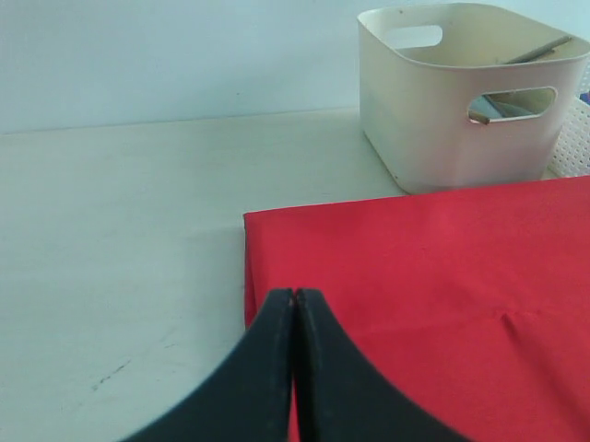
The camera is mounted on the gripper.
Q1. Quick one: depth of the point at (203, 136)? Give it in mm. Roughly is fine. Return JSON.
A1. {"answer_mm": 619}

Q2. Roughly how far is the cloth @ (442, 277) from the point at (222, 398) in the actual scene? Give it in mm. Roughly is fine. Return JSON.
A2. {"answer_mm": 324}

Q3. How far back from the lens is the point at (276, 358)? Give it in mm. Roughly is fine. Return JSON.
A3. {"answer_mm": 82}

